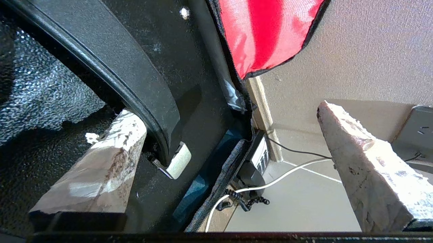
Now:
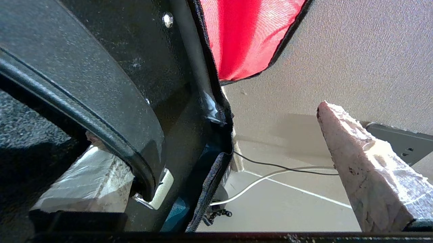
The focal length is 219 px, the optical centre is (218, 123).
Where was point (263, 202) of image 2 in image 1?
[301, 192]
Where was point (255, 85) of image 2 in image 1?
[288, 70]
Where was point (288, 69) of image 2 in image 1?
[321, 52]
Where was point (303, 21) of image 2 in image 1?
[332, 0]
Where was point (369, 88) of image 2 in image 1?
[411, 66]
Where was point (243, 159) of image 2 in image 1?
[281, 149]
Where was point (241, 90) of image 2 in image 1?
[275, 77]
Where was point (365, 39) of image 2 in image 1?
[402, 13]
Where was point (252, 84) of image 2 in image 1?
[285, 69]
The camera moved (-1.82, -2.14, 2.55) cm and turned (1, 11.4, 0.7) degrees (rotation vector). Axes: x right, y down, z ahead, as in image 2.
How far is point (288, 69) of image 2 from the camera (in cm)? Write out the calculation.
Same point in image 1: (321, 52)
Lens distortion: small
Without the rotation = (321, 52) rotated by (-1, -11.4, -0.7) degrees = (271, 60)
Shift in x = 271 - 288 = -17 px
Pixels from centre = 271 - 218 = 53 px
Depth = (focal length · move right - pixels from centre · move ahead) / shift = (219 · (-1.82) - 53 · 2.55) / (-17) = (-398.58 - 135.15) / (-17) = -533.73 / (-17) = 31.4 cm
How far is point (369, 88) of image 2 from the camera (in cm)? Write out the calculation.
Same point in image 1: (411, 66)
Lens distortion: small
Without the rotation = (411, 66) rotated by (-1, -11.4, -0.7) degrees = (343, 76)
Shift in x = 343 - 369 = -26 px
Pixels from centre = 343 - 218 = 125 px
Depth = (focal length · move right - pixels from centre · move ahead) / shift = (219 · (-1.82) - 125 · 2.55) / (-26) = (-398.58 - 318.75) / (-26) = -717.33 / (-26) = 27.6 cm
